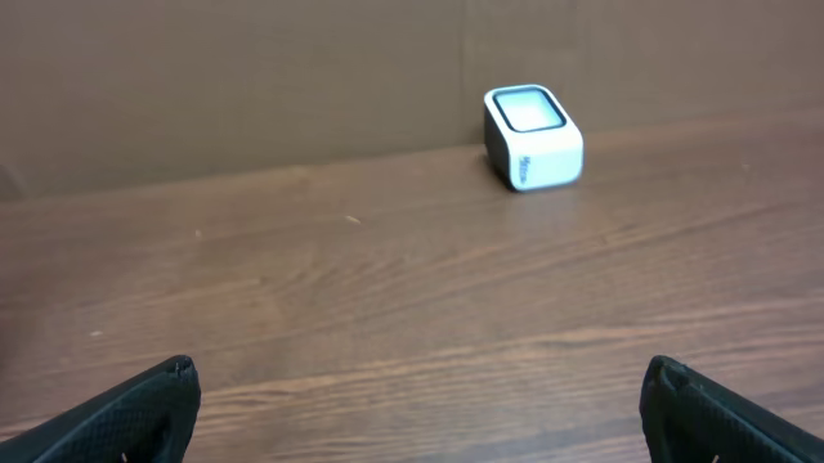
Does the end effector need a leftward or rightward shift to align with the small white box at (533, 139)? Looks like right.
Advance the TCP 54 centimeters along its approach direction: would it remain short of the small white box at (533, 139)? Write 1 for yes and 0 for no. 0
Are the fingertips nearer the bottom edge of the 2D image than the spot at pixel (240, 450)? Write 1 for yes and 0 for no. 0.
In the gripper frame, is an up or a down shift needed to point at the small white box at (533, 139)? Move down.
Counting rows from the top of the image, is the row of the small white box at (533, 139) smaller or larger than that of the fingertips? The row number is smaller for the small white box at (533, 139).
